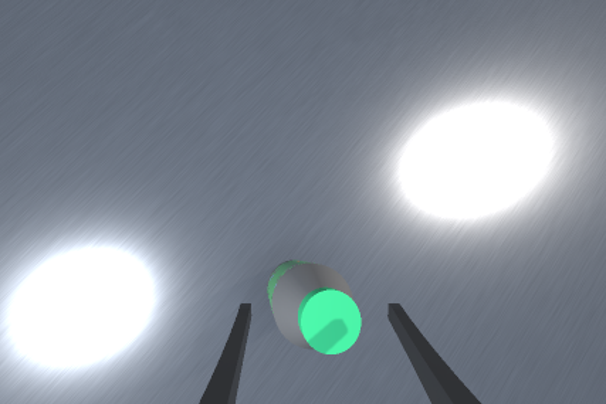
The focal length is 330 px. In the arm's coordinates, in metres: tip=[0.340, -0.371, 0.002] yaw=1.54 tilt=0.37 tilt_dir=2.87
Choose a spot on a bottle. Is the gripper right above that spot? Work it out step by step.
Bottle: at (320, 311)
Spot straight below the gripper: (314, 304)
Error right in the image ≈ 0.002 m
Error up in the image ≈ -0.003 m
Image right, in the arm's axes = (cos(yaw), sin(yaw)) = (cos(1.54), sin(1.54)) = (0.031, 1.000)
Image up, in the arm's axes = (-sin(yaw), cos(yaw)) = (-1.000, 0.031)
Move = error right × image right + error up × image up = 0.002 × (0.031, 1.000) + (-0.003) × (-1.000, 0.031) = (0.003, 0.002) m
New position = tip + move = (0.340, -0.371) + (0.003, 0.002) = (0.343, -0.369) m
Length of the move = √(0.003² + 0.002²) = 0.004 m
Lined up (within 0.02 m)? 0.004 < 0.02, so yes
